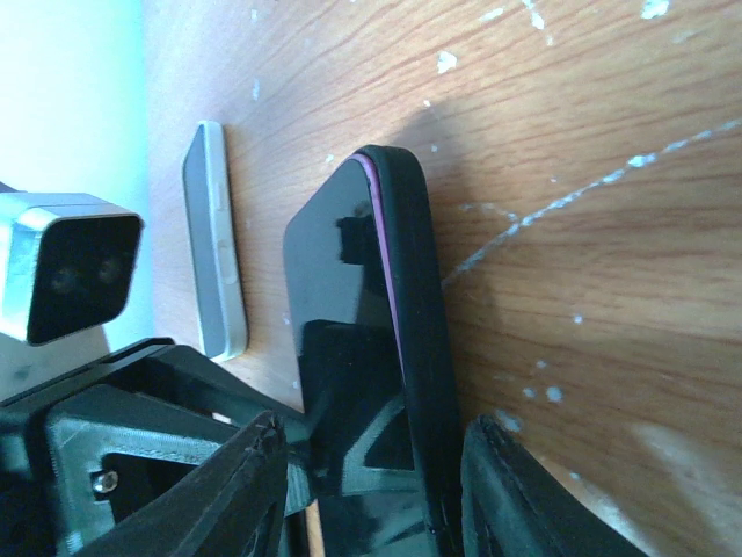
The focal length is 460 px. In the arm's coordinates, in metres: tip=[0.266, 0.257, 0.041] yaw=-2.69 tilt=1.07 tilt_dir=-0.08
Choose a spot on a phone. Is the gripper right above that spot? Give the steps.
Phone: pixel (223, 324)
Going straight down, the gripper lands at: (409, 423)
Gap right in the image ≈ -0.190 m
Gap up in the image ≈ 0.003 m
Image right, in the arm's axes = (cos(yaw), sin(yaw)) = (cos(-2.69), sin(-2.69)) = (-0.900, -0.436)
Image up, in the arm's axes = (-sin(yaw), cos(yaw)) = (0.436, -0.900)
Move = gap right × image right + gap up × image up = -0.190 × (-0.900, -0.436) + 0.003 × (0.436, -0.900) = (0.172, 0.080) m
Target = tip + move = (0.266, 0.257) + (0.172, 0.080) = (0.438, 0.337) m
Length of the move = √(0.172² + 0.080²) = 0.190 m
Lined up (within 0.02 m)? 0.190 ≥ 0.02, so no
